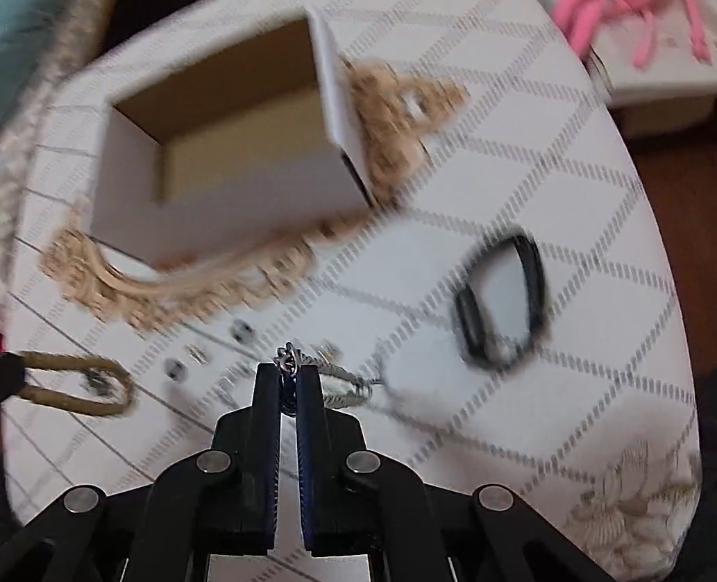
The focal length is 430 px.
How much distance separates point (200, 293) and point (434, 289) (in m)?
0.165

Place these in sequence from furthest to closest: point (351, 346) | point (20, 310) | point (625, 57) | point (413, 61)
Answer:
point (625, 57), point (20, 310), point (413, 61), point (351, 346)

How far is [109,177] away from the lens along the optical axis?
0.264 m

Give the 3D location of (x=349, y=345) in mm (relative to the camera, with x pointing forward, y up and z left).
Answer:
(259, -33, 5)

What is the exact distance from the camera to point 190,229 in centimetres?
25.4

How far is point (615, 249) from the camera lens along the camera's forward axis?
0.228m

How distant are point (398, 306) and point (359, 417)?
2.73 inches

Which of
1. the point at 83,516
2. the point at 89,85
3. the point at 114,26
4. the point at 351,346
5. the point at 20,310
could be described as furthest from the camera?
the point at 114,26

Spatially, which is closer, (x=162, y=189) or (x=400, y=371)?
(x=400, y=371)

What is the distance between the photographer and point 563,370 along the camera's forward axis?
0.731 feet

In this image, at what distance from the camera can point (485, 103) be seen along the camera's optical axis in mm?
270

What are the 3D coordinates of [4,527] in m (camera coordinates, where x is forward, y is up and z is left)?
(0.253, -0.237, 0.319)

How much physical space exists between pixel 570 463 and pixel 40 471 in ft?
1.422

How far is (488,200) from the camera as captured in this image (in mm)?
256

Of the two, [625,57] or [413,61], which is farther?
[625,57]

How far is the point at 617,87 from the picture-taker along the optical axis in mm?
484

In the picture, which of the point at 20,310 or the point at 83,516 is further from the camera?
the point at 20,310

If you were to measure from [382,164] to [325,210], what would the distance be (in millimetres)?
56

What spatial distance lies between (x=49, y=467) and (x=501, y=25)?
0.550 m

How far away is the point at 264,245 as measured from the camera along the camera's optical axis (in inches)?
11.39

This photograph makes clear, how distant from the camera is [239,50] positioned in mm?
253

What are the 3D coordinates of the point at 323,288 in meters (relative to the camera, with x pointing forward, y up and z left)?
(0.271, 0.002, 0.022)

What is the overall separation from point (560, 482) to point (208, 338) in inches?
9.72
